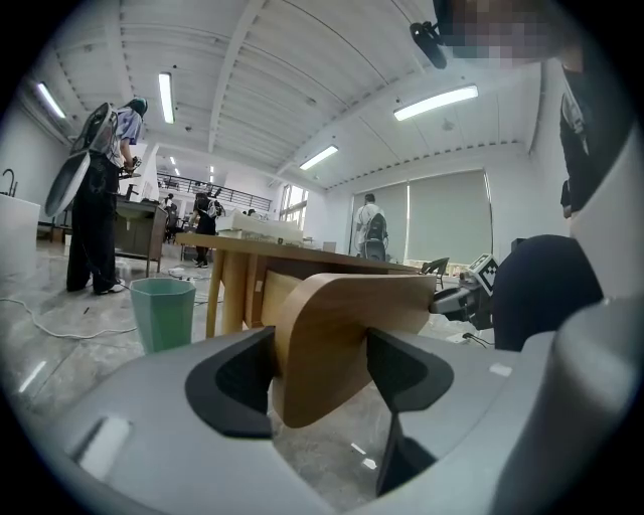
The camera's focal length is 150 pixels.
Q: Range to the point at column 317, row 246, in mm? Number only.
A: 5423
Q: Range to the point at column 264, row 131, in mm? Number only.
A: 2563
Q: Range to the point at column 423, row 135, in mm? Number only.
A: 2085
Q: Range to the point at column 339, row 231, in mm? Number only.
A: 4728
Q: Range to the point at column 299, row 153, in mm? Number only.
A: 3223
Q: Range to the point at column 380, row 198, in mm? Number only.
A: 3849
